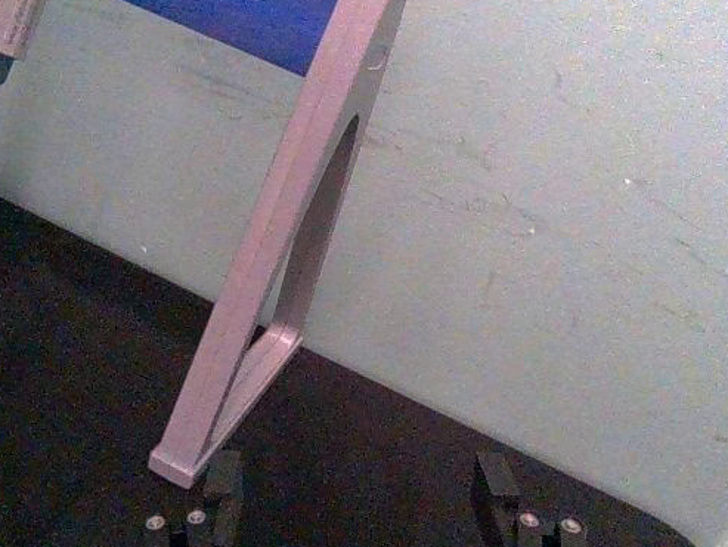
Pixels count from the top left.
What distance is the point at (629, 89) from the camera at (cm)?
35.3
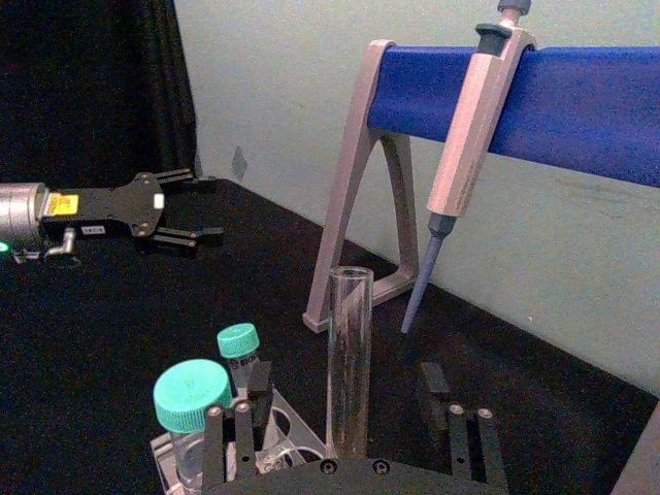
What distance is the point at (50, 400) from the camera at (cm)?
34.1
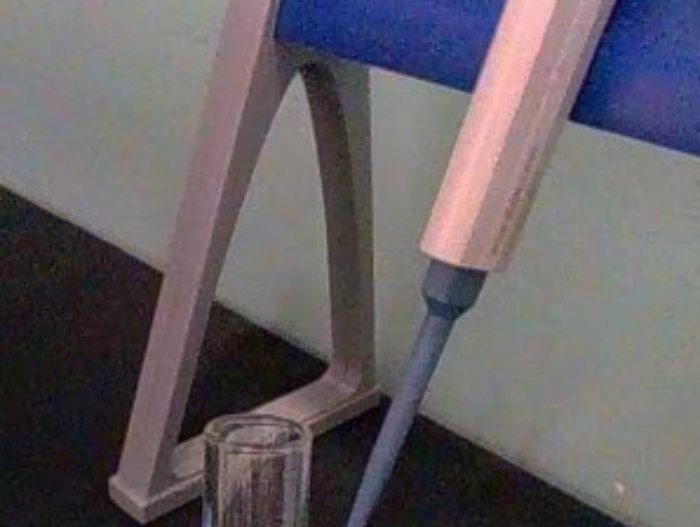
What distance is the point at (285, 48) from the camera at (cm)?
35.9
